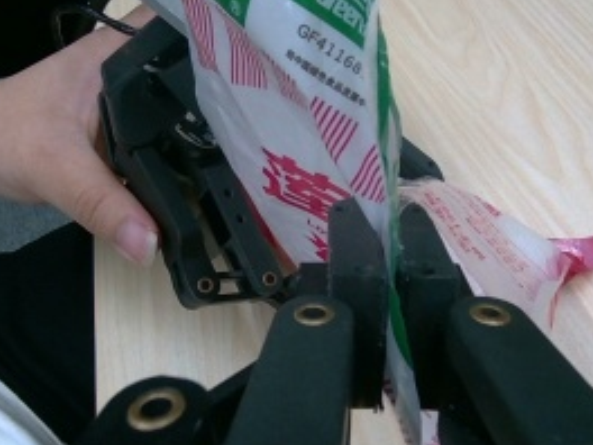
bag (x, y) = (306,61)
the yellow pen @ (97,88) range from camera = no yellow pen in this image
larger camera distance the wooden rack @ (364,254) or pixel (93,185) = not visible
